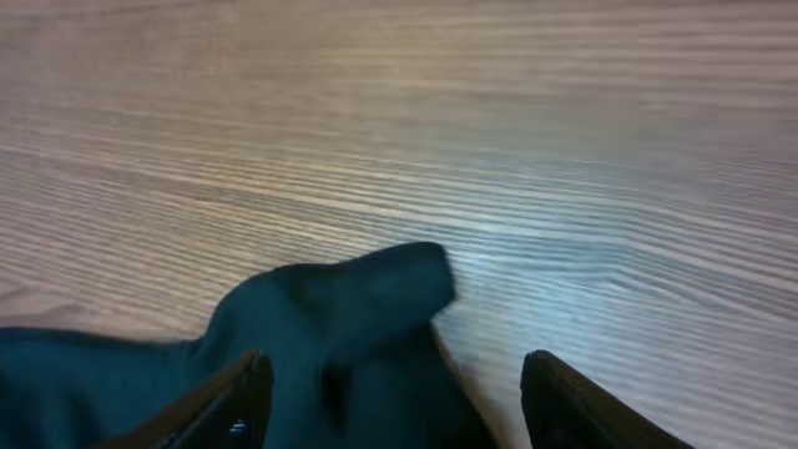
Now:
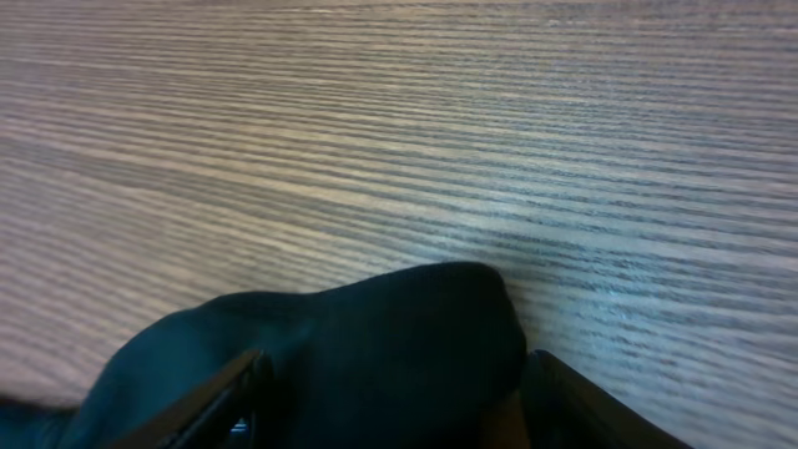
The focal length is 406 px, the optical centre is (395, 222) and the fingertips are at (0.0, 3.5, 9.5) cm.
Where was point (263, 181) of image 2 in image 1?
[300, 196]
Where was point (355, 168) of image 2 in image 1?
[358, 188]
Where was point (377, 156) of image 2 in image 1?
[370, 181]
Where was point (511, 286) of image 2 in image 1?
[448, 253]
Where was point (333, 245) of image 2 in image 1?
[346, 234]
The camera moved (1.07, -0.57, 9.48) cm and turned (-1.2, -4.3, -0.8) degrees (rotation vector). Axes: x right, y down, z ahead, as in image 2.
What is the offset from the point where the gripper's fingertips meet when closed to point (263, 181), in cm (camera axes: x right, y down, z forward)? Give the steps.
In image 1: (300, 196)
Lens distortion: small
Corrected for the turn = (300, 196) rotated by (1.2, 4.3, 0.8) degrees = (332, 187)
Parallax in x = 332 − 263 = 69 px
Pixels from centre = 332 − 395 = -63 px
Depth = (focal length × move right − pixels from centre × move ahead) ÷ parallax = (406 × 1.07 − (-63) × 9.48) ÷ 69 = (434.42 − (-597.24)) ÷ 69 = 1031.66 ÷ 69 = 15.0 cm
Right of the camera = (x − centre x) × depth ÷ focal length = (263 − 395) × 15.0 ÷ 406 = -4.9 cm
Down from the camera = (y − centre y) × depth ÷ focal length = (181 − 222) × 15.0 ÷ 406 = -1.5 cm
Offset = (right, down, depth) − fingertips = (-4.9, -1.5, 15.0) − (0.0, 3.5, 9.5) = (-4.9, -5.0, 5.5) cm
Between the fingers? no
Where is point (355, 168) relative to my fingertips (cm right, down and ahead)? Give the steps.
In image 1: (358, 188)
Lens distortion: small
Corrected for the turn = (358, 188) rotated by (1.2, 4.3, 0.8) degrees = (389, 179)
Parallax in x = 389 − 355 = 34 px
Pixels from centre = 389 − 395 = -6 px
Depth = (focal length × move right − pixels from centre × move ahead) ÷ parallax = (406 × 1.07 − (-6) × 9.48) ÷ 34 = (434.42 − (-56.88)) ÷ 34 = 491.3 ÷ 34 = 14.5 cm
Right of the camera = (x − centre x) × depth ÷ focal length = (355 − 395) × 14.5 ÷ 406 = -1.4 cm
Down from the camera = (y − centre y) × depth ÷ focal length = (168 − 222) × 14.5 ÷ 406 = -1.9 cm
Offset = (right, down, depth) − fingertips = (-1.4, -1.9, 14.5) − (0.0, 3.5, 9.5) = (-1.4, -5.4, 5.0) cm
Between the fingers? no
